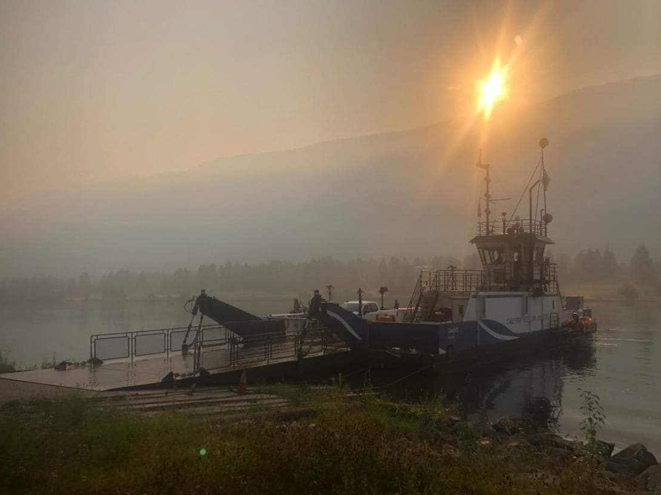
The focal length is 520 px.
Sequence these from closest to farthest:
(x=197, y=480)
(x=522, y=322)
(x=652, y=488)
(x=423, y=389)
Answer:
(x=197, y=480), (x=652, y=488), (x=423, y=389), (x=522, y=322)

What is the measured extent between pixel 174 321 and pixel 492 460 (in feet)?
199

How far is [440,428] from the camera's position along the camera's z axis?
12460 mm

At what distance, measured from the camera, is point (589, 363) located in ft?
103

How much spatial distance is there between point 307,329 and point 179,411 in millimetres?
10503

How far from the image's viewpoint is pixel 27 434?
25.2ft

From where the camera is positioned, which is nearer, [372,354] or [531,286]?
[372,354]

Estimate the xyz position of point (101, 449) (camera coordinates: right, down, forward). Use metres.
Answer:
(-3.13, 2.77, 7.16)

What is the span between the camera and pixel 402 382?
21.9 metres

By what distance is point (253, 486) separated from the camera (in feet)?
19.9

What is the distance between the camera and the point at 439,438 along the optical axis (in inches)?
434

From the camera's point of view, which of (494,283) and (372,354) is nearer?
(372,354)

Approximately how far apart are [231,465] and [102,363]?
13.5 m

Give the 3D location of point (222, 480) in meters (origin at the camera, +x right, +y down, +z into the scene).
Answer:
(-1.28, 2.77, 6.19)

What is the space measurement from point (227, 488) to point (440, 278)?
24064mm

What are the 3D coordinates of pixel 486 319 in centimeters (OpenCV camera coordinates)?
(791, 365, 2618)

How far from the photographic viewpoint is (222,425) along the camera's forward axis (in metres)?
9.28

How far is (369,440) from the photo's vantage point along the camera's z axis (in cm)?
750

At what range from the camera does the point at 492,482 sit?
6917 mm

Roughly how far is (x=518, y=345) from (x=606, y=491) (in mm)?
23184

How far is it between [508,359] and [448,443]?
65.3ft

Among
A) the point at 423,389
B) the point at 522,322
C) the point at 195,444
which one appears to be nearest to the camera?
the point at 195,444
